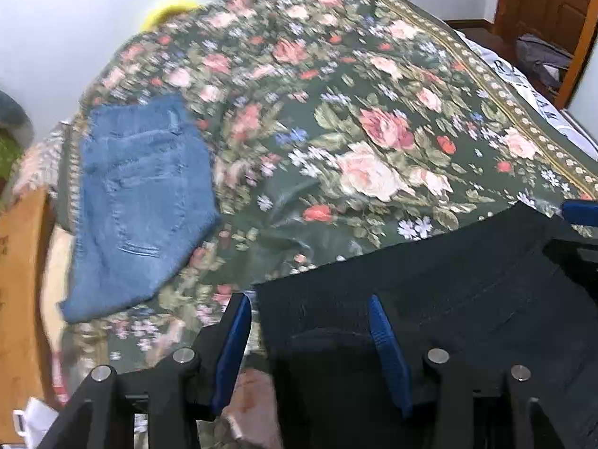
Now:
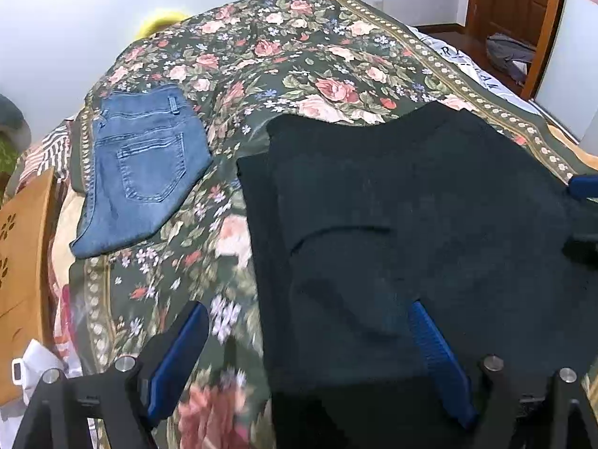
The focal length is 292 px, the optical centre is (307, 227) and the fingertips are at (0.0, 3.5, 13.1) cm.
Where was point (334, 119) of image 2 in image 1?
[390, 189]
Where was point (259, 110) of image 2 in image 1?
[284, 168]
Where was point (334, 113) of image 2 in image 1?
[388, 178]
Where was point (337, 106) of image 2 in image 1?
[391, 161]
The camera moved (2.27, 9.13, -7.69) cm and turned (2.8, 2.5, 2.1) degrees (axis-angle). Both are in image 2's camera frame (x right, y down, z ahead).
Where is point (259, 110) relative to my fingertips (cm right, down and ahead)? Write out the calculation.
In image 1: (284, 168)
Lens distortion: too large to triangulate
Estimated depth ≈ 28.7 cm
Right of the camera ≈ -5.0 cm
Down from the camera ≈ -12.4 cm
From the fingertips = (right, down, depth) − fingertips = (-5.0, -12.4, 28.7) − (0.0, 3.5, 13.1) = (-5.0, -15.9, 15.6) cm
Between the fingers? no
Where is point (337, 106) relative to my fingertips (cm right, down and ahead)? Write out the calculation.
In image 1: (391, 161)
Lens distortion: too large to triangulate
Estimated depth ≈ 31.3 cm
Right of the camera ≈ 3.4 cm
Down from the camera ≈ -13.8 cm
From the fingertips = (right, down, depth) − fingertips = (3.4, -13.8, 31.3) − (0.0, 3.5, 13.1) = (3.4, -17.3, 18.2) cm
Between the fingers? no
